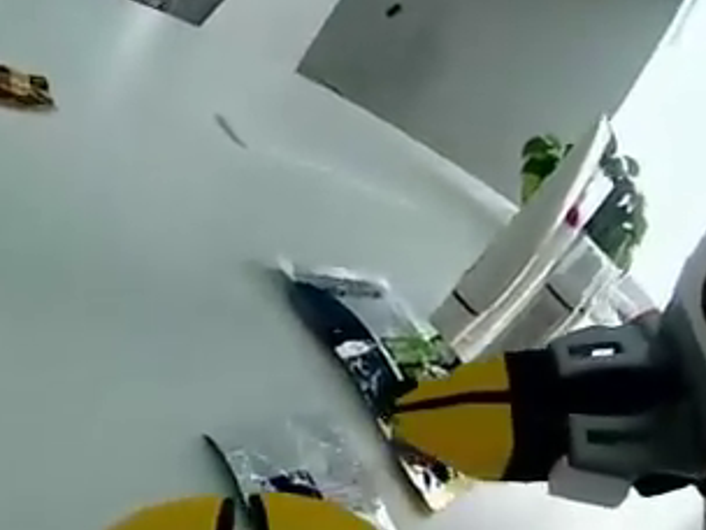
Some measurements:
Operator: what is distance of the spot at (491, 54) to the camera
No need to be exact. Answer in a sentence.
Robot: The spot at (491, 54) lies at roughly 279 centimetres from the camera.
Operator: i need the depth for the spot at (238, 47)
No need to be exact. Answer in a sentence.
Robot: The depth at the spot at (238, 47) is 90 centimetres.
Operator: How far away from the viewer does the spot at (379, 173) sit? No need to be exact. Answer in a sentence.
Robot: The picture puts the spot at (379, 173) at a depth of 66 centimetres.
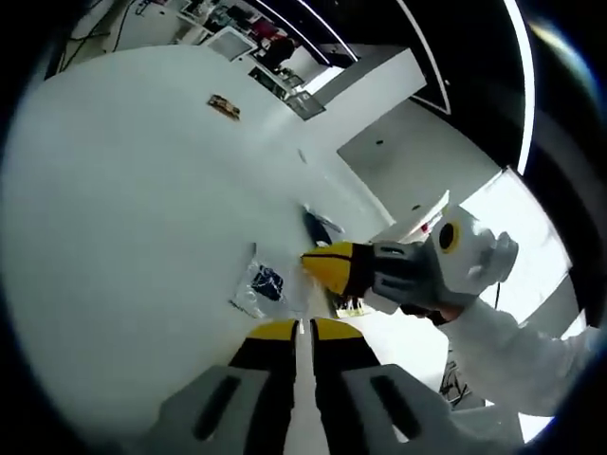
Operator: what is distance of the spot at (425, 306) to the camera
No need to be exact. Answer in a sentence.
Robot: The spot at (425, 306) lies at roughly 14 centimetres from the camera.
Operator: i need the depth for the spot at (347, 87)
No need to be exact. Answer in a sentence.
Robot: The depth at the spot at (347, 87) is 218 centimetres.
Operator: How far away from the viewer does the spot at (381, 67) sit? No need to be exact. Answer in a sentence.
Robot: The picture puts the spot at (381, 67) at a depth of 194 centimetres.
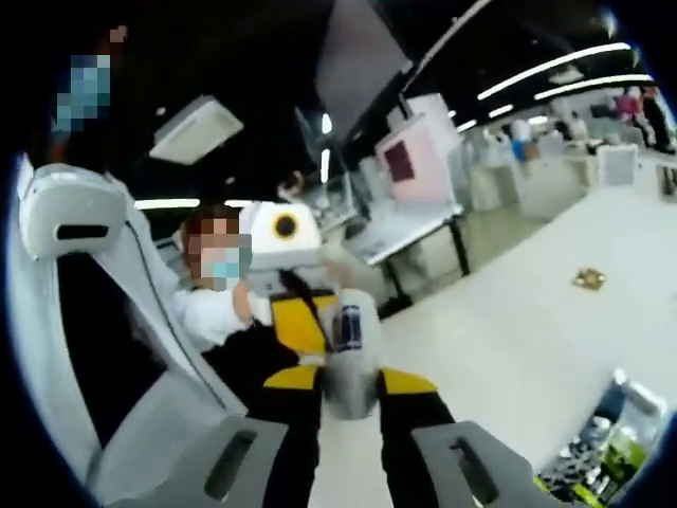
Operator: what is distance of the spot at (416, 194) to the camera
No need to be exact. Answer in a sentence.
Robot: The spot at (416, 194) lies at roughly 60 centimetres from the camera.
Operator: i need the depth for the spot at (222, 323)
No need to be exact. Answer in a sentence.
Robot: The depth at the spot at (222, 323) is 29 centimetres.
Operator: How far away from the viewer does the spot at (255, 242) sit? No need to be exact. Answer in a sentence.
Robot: The picture puts the spot at (255, 242) at a depth of 20 centimetres.
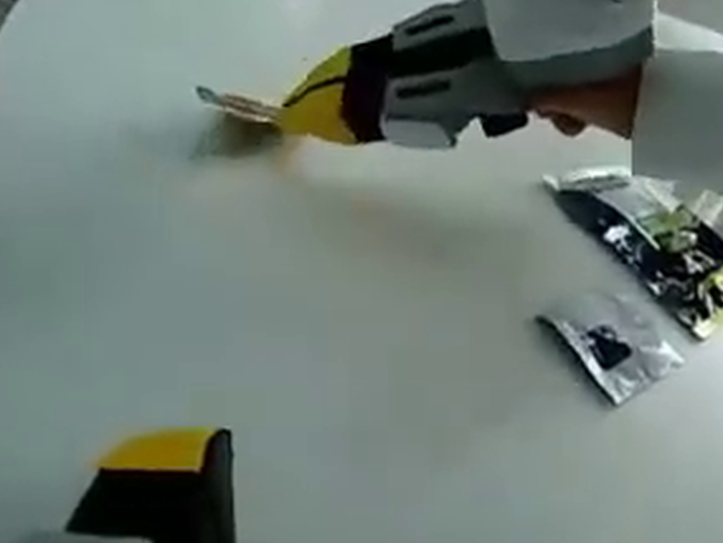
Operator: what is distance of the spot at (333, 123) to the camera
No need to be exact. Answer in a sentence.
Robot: The spot at (333, 123) lies at roughly 26 centimetres from the camera.
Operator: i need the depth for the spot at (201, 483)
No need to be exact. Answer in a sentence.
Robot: The depth at the spot at (201, 483) is 9 centimetres.
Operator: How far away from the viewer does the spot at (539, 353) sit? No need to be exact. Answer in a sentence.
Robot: The picture puts the spot at (539, 353) at a depth of 24 centimetres.
